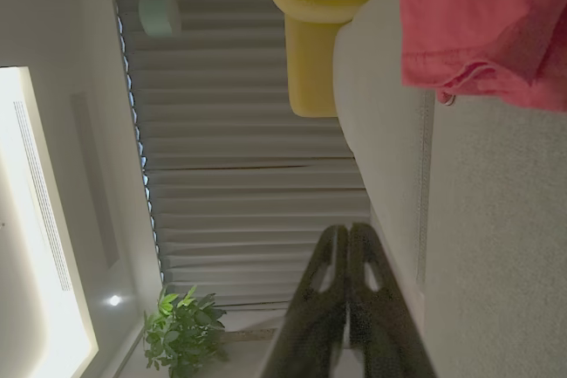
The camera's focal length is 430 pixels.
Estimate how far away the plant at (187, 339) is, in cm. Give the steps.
Actual span ≈ 59.9 cm
Opposite edges: (145, 341), (220, 338)
Span in pixels = √((220 - 145)² + (341 - 338)²) = 75 px
Distance from the camera = focal length · actual span / span in pixels = 430 · 59.9 / 75 = 343.4 cm
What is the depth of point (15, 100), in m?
2.63
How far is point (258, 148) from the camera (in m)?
3.93
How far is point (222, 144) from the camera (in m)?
3.90
